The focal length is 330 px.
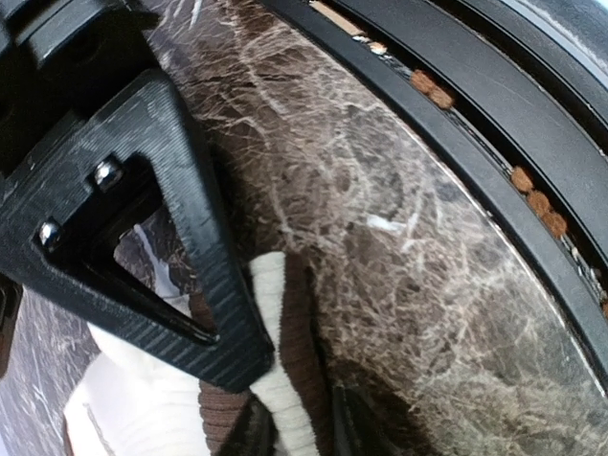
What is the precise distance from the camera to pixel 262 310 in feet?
0.274

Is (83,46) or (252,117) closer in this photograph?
(83,46)

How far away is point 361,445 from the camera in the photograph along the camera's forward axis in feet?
0.199

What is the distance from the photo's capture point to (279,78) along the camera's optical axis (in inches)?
4.58

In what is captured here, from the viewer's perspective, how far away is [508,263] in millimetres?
79

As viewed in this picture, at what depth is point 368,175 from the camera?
0.099m

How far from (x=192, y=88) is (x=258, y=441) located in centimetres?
14.1

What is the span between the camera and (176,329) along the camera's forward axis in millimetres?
76

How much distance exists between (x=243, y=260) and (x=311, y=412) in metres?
0.057

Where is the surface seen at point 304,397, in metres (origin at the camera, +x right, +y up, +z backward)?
(0.000, -0.047, -0.083)

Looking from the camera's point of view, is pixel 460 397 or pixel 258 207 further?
pixel 258 207

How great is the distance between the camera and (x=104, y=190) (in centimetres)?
6.5

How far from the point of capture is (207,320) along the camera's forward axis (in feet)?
0.299

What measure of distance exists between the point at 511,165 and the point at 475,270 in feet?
0.114

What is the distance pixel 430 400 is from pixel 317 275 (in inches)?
2.10

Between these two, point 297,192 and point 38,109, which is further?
point 297,192

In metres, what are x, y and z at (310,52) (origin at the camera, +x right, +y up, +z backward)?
(0.003, 0.066, -0.111)
